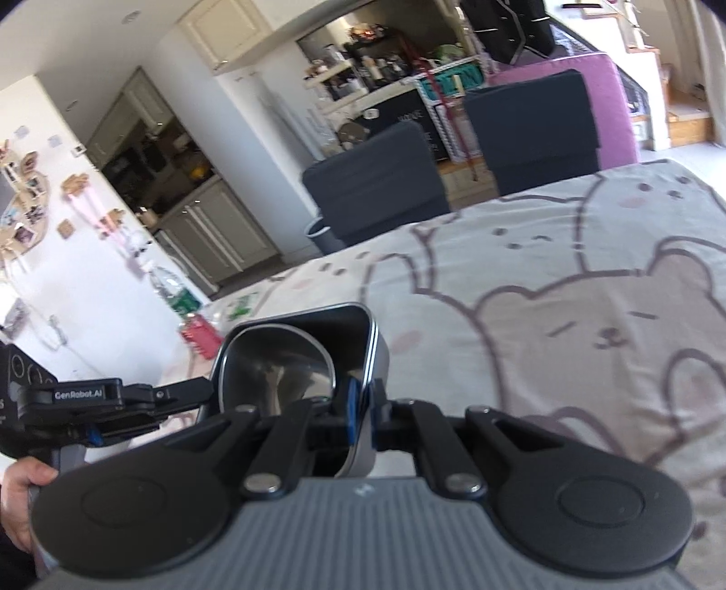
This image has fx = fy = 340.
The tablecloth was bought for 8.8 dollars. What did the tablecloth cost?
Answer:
8.8 dollars
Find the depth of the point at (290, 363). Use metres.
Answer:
Approx. 0.20 m
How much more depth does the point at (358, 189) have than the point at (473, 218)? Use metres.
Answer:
Approx. 0.42 m
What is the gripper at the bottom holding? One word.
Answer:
Container
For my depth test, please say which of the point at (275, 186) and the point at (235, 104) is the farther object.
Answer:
The point at (275, 186)
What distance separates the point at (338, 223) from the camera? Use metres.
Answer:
Approx. 1.05 m
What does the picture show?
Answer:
A gripper holds a shiny metal container over a table with a cartoon animal tablecloth, while another handheld gripper is at the left and chairs and a kitchen are behind.
